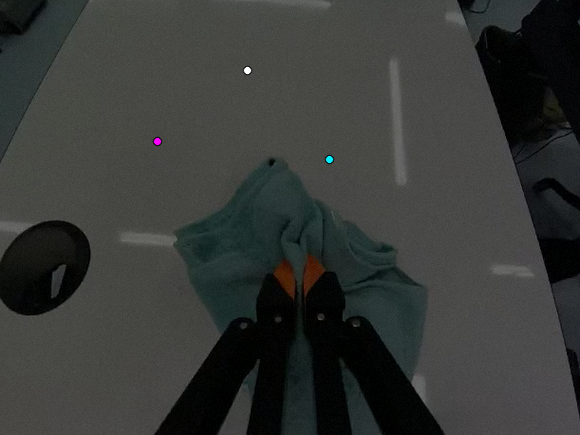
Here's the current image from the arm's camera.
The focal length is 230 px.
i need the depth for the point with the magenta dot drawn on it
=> I'd estimate 266 millimeters.
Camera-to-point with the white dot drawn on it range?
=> About 307 millimeters.
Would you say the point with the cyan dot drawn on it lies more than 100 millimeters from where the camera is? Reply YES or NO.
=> YES
